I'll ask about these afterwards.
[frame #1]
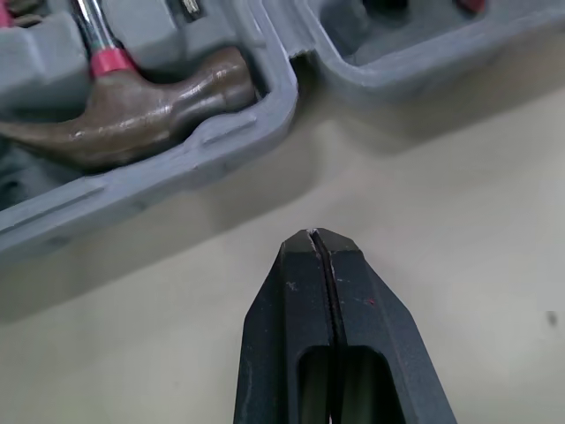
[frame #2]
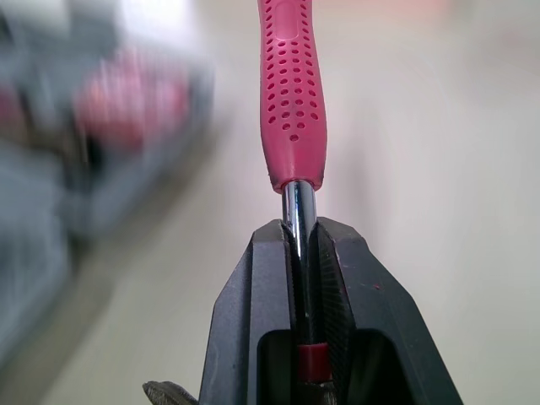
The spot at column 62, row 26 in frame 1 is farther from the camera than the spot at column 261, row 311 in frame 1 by 1.4 inches.
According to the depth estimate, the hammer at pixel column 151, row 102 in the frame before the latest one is 3.8 inches from the camera.
